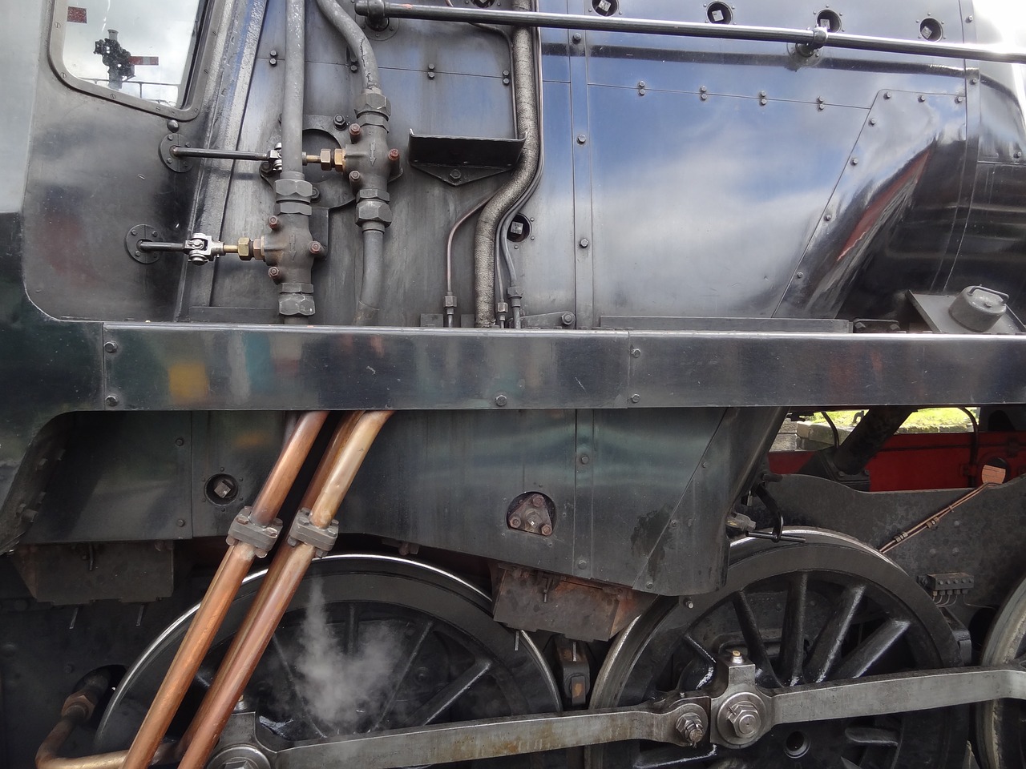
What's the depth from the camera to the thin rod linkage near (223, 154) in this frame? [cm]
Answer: roughly 212.3 cm
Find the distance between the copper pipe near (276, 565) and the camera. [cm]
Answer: roughly 209.2 cm
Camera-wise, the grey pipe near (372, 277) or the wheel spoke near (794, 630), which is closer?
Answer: the grey pipe
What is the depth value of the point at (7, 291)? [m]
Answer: roughly 1.776 m
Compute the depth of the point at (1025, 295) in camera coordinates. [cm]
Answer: roughly 300.0 cm
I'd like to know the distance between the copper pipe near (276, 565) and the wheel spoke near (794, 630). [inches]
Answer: roughly 80.6 in
